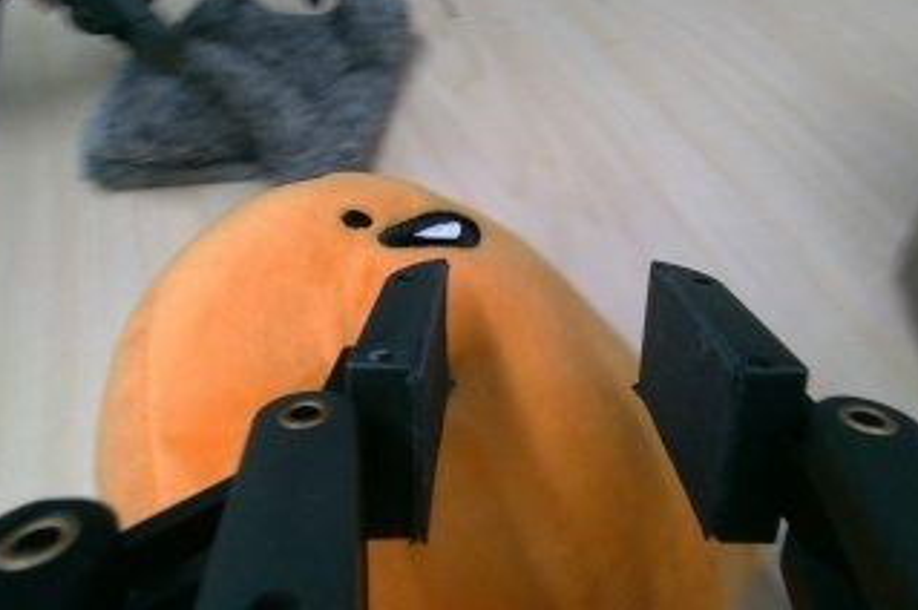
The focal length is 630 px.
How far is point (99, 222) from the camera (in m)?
0.287
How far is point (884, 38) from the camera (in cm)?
31.7
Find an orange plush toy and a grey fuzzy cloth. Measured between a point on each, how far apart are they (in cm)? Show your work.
Orange plush toy: at (565, 527), depth ≈ 8.8 cm
Grey fuzzy cloth: at (269, 110), depth ≈ 26.6 cm
Gap in the image plane ≈ 14.6 cm
Depth gap = 26.6 − 8.8 = 17.8 cm
Straight-line distance = √(gap in the image plane² + depth gap²) = √(14.6² + 17.8²) = 23.0 cm
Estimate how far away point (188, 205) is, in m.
0.288
